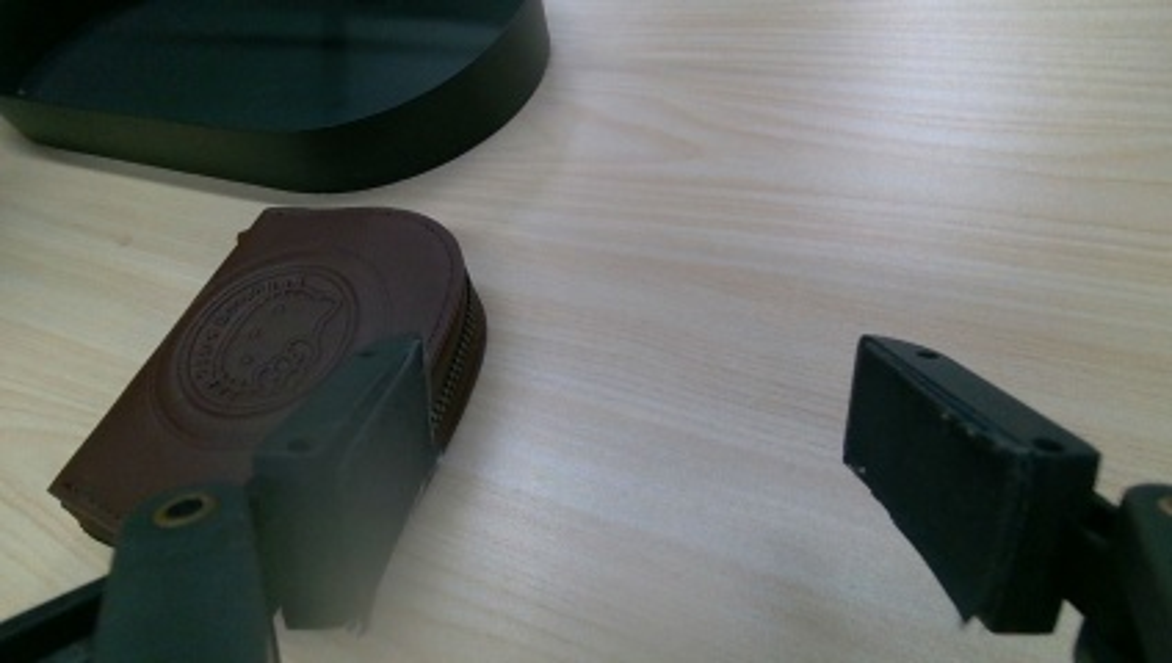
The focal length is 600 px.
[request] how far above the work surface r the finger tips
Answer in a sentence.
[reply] To bring its tips level with the work surface, the hand must descend 0.047 m.
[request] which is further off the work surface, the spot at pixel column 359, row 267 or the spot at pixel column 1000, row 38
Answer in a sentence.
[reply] The one that's higher is the spot at pixel column 359, row 267.
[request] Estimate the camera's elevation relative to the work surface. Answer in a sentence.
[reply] The camera is 0.146 m above the work surface.
